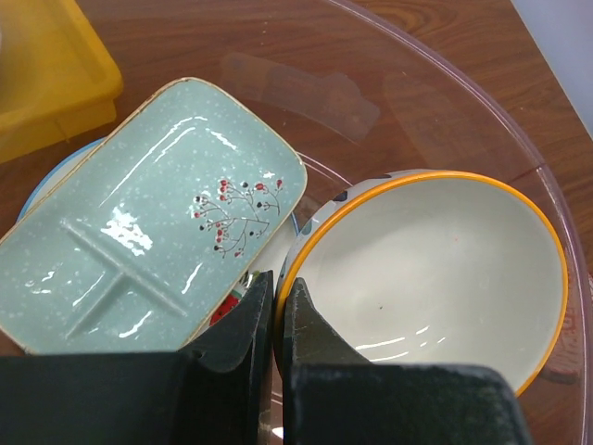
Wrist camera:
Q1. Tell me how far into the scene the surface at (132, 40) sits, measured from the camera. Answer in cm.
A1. 31.4 centimetres

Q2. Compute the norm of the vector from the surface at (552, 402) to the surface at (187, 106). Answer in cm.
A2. 32.0 centimetres

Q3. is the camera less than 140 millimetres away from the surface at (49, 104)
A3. no

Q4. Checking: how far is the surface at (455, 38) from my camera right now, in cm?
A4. 51.1 centimetres

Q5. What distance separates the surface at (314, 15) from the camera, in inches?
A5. 10.0 inches

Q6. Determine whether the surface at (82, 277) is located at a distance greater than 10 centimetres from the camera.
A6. yes

